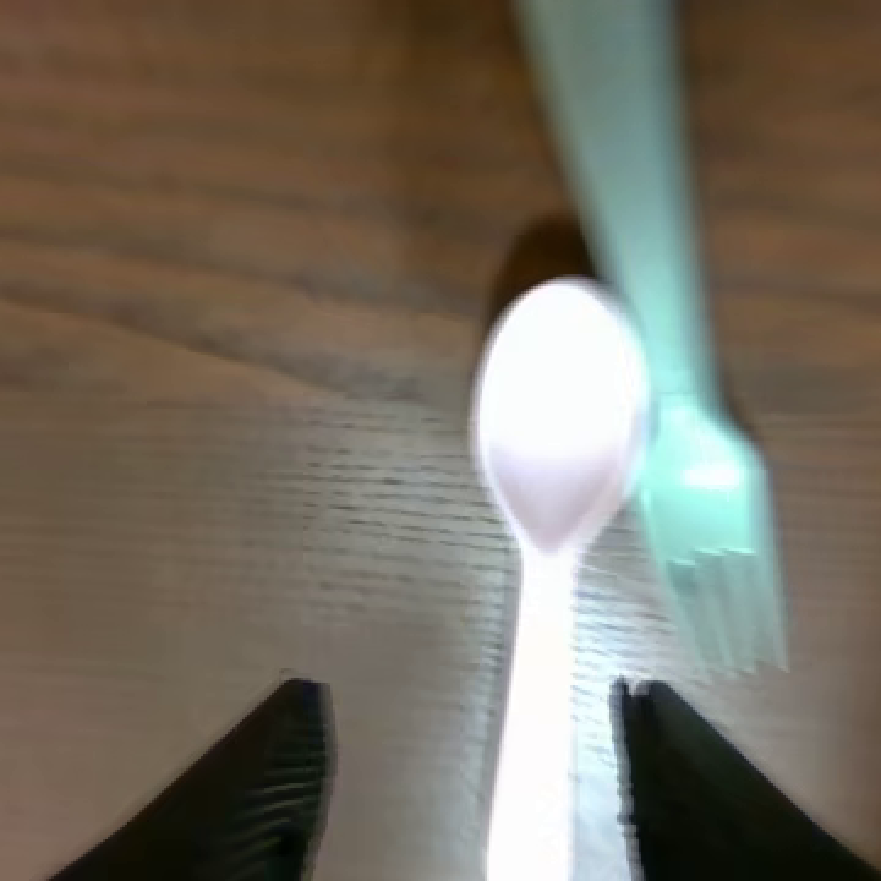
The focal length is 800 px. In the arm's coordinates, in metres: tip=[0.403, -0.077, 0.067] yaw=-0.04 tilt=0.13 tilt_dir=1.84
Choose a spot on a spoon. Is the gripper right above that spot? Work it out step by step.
Spoon: pixel (561, 378)
Spot straight below the gripper: (475, 482)
Offset right in the image ≈ 0.016 m
Offset up in the image ≈ 0.026 m
Image right, in the arm's axes = (cos(yaw), sin(yaw)) = (cos(-0.04), sin(-0.04)) = (0.999, -0.040)
Image up, in the arm's axes = (-sin(yaw), cos(yaw)) = (0.040, 0.999)
Move = offset right × image right + offset up × image up = 0.016 × (0.999, -0.040) + 0.026 × (0.040, 0.999) = (0.017, 0.025) m
Target = tip + move = (0.403, -0.077) + (0.017, 0.025) = (0.420, -0.052) m
Distance to move = √(0.017² + 0.025²) = 0.030 m
Lined up (within 0.02 m)? 0.030 ≥ 0.02, so no
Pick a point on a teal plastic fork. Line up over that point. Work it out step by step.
Teal plastic fork: pixel (598, 40)
Spot straight below the gripper: (475, 482)
Offset right in the image ≈ 0.020 m
Offset up in the image ≈ 0.084 m
Image right, in the arm's axes = (cos(yaw), sin(yaw)) = (cos(-0.04), sin(-0.04)) = (0.999, -0.040)
Image up, in the arm's axes = (-sin(yaw), cos(yaw)) = (0.040, 0.999)
Move = offset right × image right + offset up × image up = 0.020 × (0.999, -0.040) + 0.084 × (0.040, 0.999) = (0.023, 0.083) m
Target = tip + move = (0.403, -0.077) + (0.023, 0.083) = (0.426, 0.006) m
Distance to move = √(0.023² + 0.083²) = 0.086 m
Lined up to begin with (within 0.02 m)? 0.086 ≥ 0.02, so no
